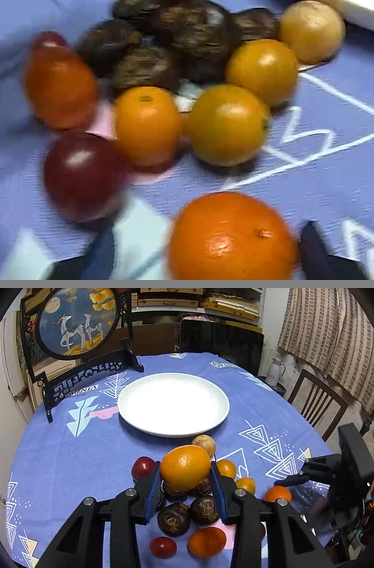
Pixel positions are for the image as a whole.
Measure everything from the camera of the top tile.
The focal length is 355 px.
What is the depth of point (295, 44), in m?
0.205
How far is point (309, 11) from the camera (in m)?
0.201
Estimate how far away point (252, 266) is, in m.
0.102
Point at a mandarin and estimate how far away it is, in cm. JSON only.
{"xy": [232, 256], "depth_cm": 10.2}
